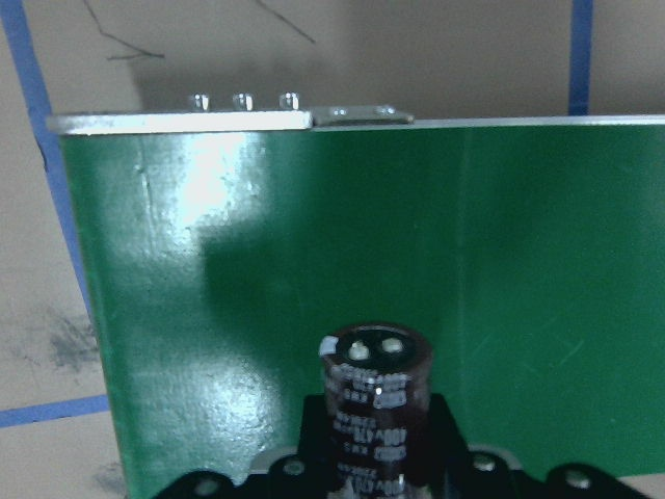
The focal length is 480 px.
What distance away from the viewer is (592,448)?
0.20 m

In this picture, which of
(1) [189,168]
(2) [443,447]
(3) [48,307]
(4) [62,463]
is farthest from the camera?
(4) [62,463]

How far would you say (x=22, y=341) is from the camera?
244 mm

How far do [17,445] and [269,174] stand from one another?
22.7 cm

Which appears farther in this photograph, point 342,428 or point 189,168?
point 189,168

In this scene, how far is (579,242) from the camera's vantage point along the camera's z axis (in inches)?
7.11

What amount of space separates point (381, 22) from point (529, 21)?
69 mm

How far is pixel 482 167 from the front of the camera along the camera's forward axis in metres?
0.17

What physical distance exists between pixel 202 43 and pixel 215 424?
16.0 cm

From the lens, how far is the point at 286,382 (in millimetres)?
181

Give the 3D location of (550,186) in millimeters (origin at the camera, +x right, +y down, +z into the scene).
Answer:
(76, -22, 172)

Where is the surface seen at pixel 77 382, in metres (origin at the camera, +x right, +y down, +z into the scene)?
(-0.137, 0.071, 0.254)

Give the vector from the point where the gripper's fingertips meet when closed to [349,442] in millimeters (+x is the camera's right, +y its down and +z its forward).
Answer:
(-8, -6, -31)

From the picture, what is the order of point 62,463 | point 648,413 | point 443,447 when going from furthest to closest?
1. point 62,463
2. point 648,413
3. point 443,447

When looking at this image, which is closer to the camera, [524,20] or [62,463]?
[524,20]

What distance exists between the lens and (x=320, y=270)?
17.1 cm

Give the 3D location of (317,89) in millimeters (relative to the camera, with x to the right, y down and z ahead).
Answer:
(-9, -73, 220)

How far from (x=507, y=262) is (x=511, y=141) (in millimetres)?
44

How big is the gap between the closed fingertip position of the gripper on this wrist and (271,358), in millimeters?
44

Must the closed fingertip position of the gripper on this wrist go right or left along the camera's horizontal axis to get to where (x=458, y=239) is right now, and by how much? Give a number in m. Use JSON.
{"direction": "right", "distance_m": 0.032}

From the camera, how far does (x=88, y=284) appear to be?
164 millimetres

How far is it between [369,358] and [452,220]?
0.07 metres

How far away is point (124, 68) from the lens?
210 millimetres

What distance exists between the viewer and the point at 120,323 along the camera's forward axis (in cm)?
16.7

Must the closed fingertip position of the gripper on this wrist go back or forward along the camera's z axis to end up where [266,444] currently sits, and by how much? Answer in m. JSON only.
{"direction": "forward", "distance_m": 0.026}

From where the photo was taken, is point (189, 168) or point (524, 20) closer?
point (189, 168)

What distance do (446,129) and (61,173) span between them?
174 mm
